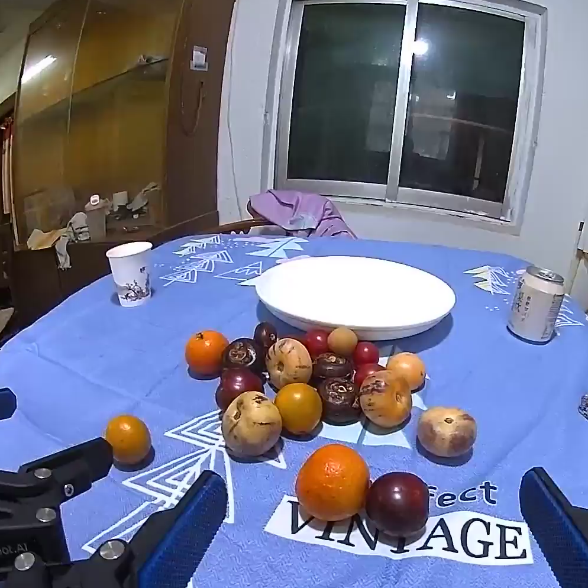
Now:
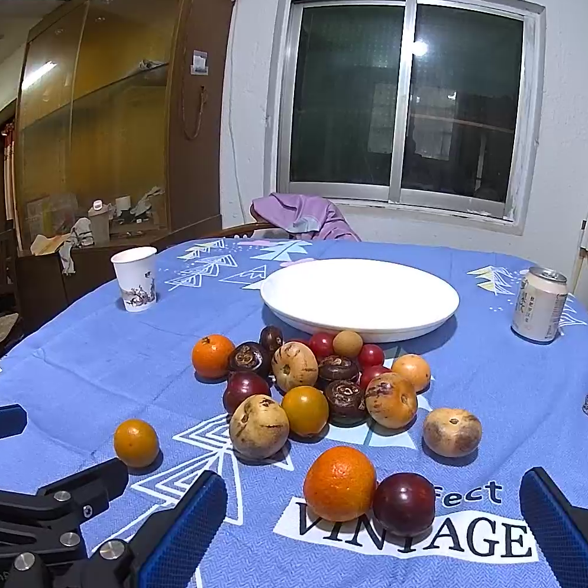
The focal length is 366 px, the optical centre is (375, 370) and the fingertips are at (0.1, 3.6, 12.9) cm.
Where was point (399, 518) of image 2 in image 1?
[392, 517]
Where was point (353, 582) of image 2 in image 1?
[345, 583]
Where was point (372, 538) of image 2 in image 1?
[364, 538]
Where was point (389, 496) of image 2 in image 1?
[382, 495]
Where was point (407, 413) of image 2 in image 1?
[401, 411]
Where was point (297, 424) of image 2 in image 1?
[290, 421]
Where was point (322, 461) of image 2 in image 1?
[314, 459]
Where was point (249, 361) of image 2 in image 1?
[242, 358]
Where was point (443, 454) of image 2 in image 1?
[437, 453]
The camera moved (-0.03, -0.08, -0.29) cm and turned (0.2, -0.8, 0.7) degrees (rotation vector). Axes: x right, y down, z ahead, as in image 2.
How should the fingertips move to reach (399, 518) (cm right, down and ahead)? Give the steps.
Same point in image 1: (392, 517)
Lens distortion: small
Corrected for the turn = (392, 517) rotated by (-0.2, 0.8, -0.7) degrees = (399, 518)
Disparity in x = 399 - 399 = 0 px, too small to triangulate
Estimated depth: about 19.7 cm
Right of the camera: about 1.3 cm
Down from the camera: about 8.5 cm
Offset = (right, down, depth) - fingertips = (1.3, 8.5, 19.7) - (0.1, 3.6, 12.9) = (1.2, 4.9, 6.8) cm
Would the fingertips close on that exact spot? no
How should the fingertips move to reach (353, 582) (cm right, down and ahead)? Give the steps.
Same point in image 1: (345, 583)
Lens distortion: too large to triangulate
Estimated depth: about 17.8 cm
Right of the camera: about -1.2 cm
Down from the camera: about 11.8 cm
Offset = (right, down, depth) - fingertips = (-1.2, 11.8, 17.8) - (0.1, 3.6, 12.9) = (-1.3, 8.2, 4.9) cm
Would the fingertips close on that exact spot? no
